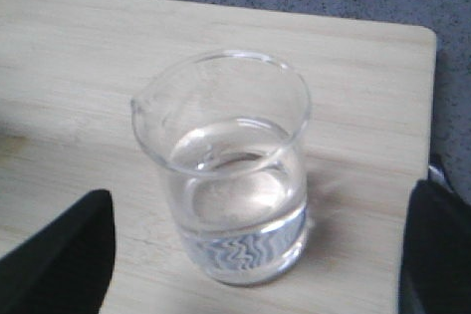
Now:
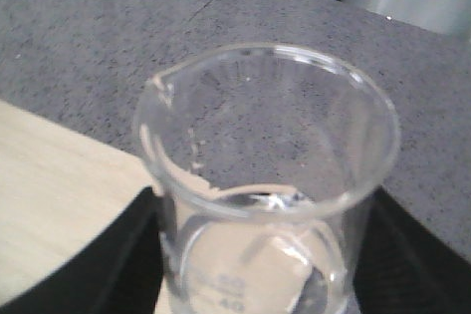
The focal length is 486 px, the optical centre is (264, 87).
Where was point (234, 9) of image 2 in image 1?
out of view
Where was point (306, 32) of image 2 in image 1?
out of view
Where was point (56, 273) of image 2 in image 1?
on the gripper
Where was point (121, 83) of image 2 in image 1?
out of view
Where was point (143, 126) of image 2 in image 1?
moved
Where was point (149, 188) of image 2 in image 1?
on the gripper
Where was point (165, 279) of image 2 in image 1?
on the gripper
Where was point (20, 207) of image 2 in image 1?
[65, 61]
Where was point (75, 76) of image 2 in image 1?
out of view
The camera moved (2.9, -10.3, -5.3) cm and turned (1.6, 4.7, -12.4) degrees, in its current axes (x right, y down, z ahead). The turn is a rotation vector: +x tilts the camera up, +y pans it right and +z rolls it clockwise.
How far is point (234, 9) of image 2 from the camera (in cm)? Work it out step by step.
Same point in image 1: out of view, so can't triangulate
Depth by eye ≈ 53.1 cm
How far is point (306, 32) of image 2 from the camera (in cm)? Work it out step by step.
Same point in image 1: out of view, so can't triangulate
Depth by eye ≈ 51.6 cm
